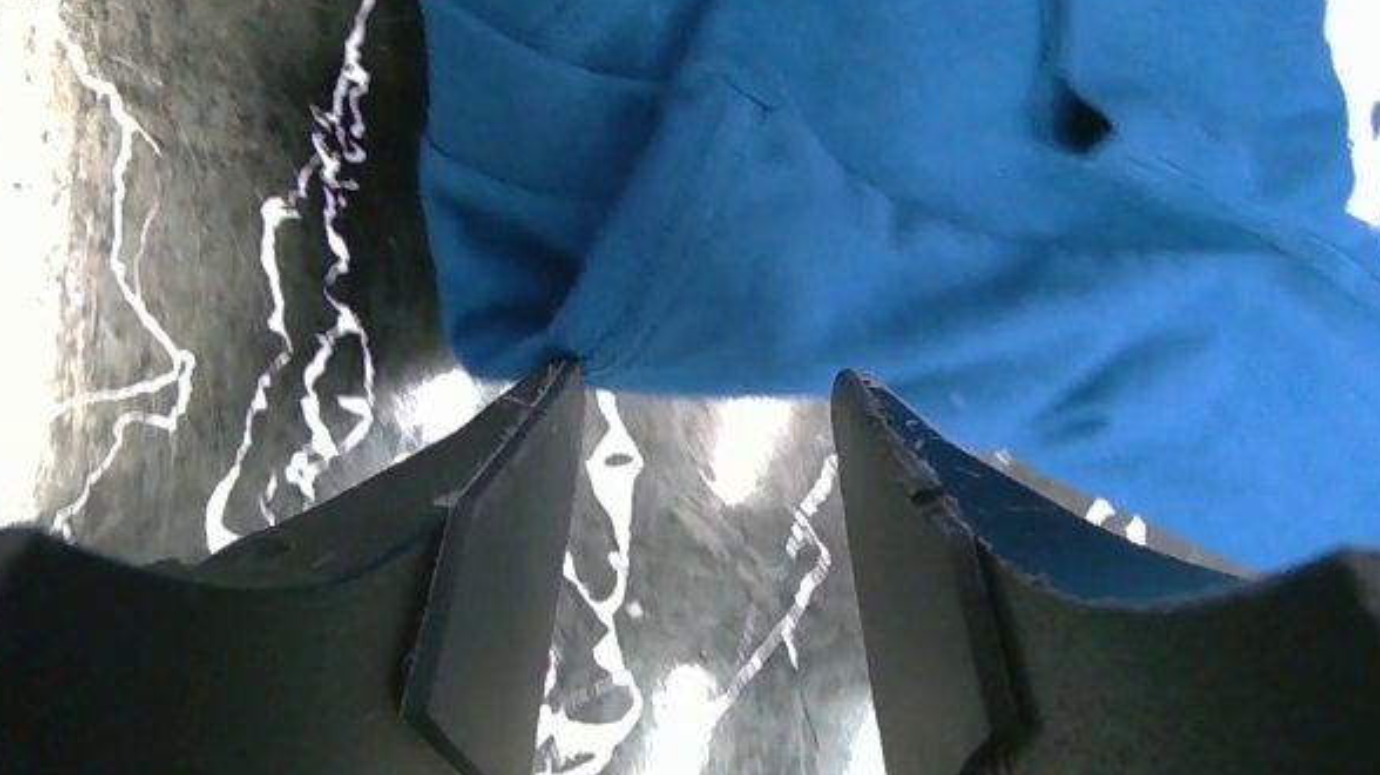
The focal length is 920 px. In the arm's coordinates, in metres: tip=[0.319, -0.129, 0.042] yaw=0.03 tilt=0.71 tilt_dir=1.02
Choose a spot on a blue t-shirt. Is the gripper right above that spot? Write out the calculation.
Blue t-shirt: pixel (895, 55)
Going straight down, the gripper lands at: (652, 350)
Gap right in the picture ≈ 0.052 m
Gap up in the picture ≈ 0.053 m
Picture right, in the arm's axes = (cos(yaw), sin(yaw)) = (cos(0.03), sin(0.03)) = (1.000, 0.030)
Picture up, in the arm's axes = (-sin(yaw), cos(yaw)) = (-0.030, 1.000)
Move = gap right * picture right + gap up * picture up = 0.052 * (1.000, 0.030) + 0.053 * (-0.030, 1.000) = (0.050, 0.055) m
New position = tip + move = (0.319, -0.129) + (0.050, 0.055) = (0.369, -0.074) m
Distance to move = sqrt(0.050^2 + 0.055^2) = 0.074 m
Lined up (within 0.02 m)? 0.074 >= 0.02, so no
